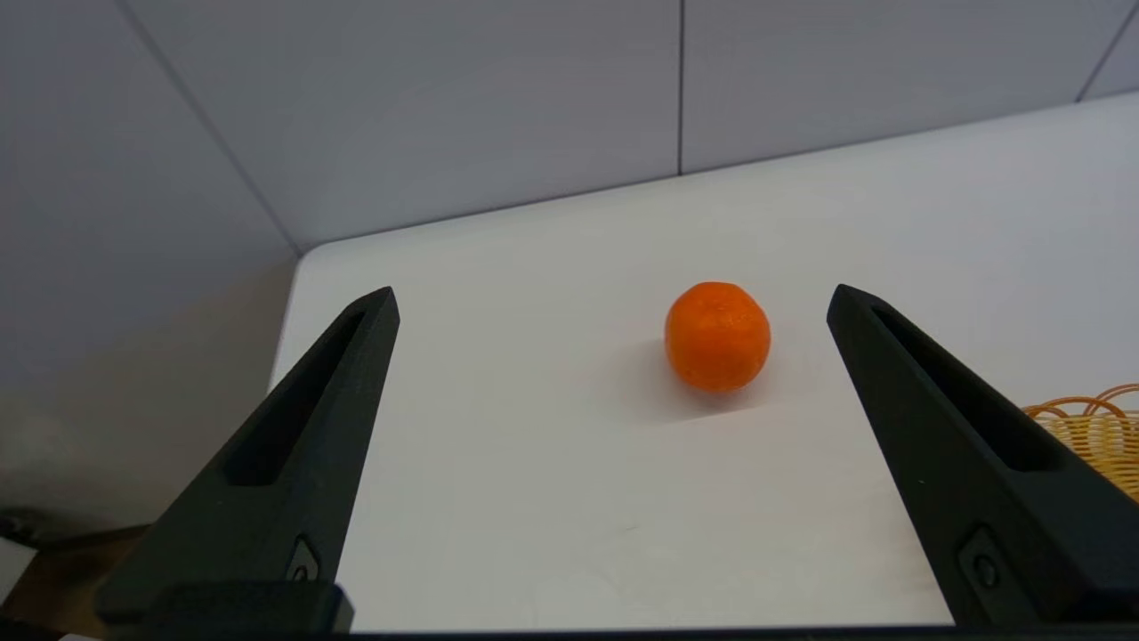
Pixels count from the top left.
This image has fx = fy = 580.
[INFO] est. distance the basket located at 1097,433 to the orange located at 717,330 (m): 0.23
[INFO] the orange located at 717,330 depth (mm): 375
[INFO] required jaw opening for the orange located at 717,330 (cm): 7
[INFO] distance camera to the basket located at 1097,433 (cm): 35
